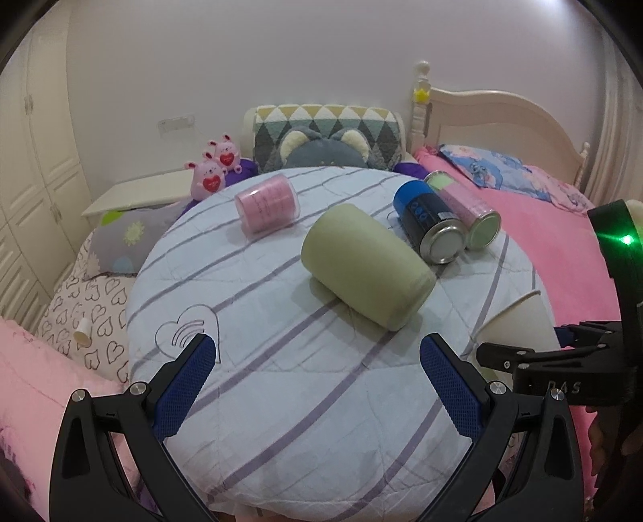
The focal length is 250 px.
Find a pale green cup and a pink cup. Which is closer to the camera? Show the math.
Pale green cup: at (366, 265), depth ≈ 18.3 cm
Pink cup: at (267, 205), depth ≈ 28.4 cm
Compare the depths: 18.3 < 28.4
Answer: pale green cup
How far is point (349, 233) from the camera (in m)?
0.196
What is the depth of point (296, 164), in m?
0.890
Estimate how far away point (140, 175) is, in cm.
122.3
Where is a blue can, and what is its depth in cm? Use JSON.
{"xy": [426, 221], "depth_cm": 24.7}
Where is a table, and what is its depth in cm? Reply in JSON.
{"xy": [281, 402], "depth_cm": 15.1}
